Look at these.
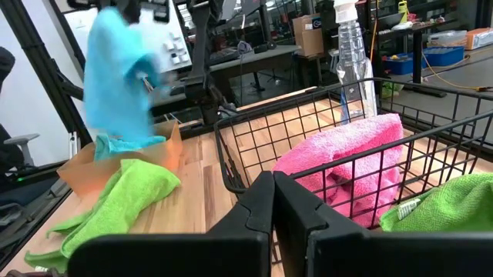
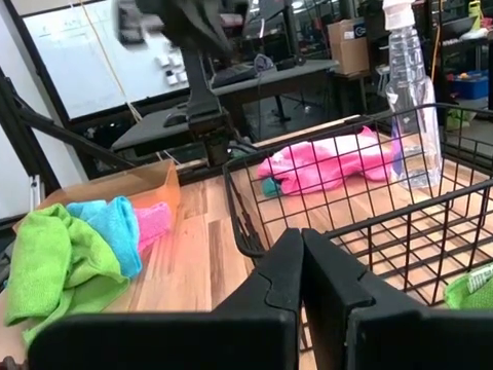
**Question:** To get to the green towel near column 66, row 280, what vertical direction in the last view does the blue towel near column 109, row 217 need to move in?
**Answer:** down

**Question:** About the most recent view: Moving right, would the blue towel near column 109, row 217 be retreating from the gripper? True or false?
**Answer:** false

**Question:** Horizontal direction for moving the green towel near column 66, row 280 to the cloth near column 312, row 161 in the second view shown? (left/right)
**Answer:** right

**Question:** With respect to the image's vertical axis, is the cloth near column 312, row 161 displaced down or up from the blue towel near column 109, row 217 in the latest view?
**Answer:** up

